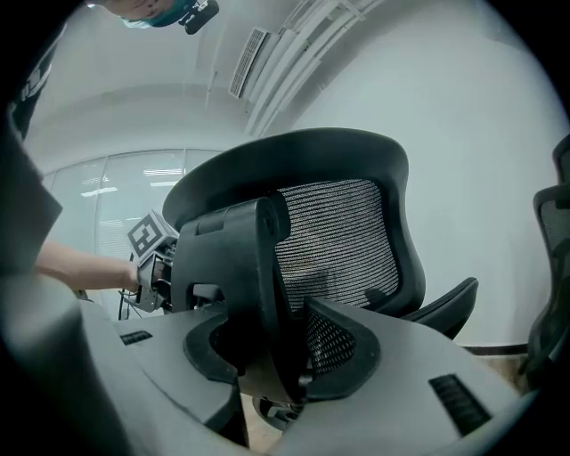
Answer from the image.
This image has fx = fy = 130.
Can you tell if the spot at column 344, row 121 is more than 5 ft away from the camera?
No
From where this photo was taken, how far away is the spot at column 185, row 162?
4.3 ft
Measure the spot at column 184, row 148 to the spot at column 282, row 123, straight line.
4.9 ft
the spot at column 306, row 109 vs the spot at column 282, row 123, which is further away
The spot at column 282, row 123
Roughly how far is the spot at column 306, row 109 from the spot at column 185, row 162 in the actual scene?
5.4 ft
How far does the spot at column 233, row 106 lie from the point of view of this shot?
5.5 ft
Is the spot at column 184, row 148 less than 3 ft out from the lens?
No
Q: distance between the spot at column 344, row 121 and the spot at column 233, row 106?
5.9 ft
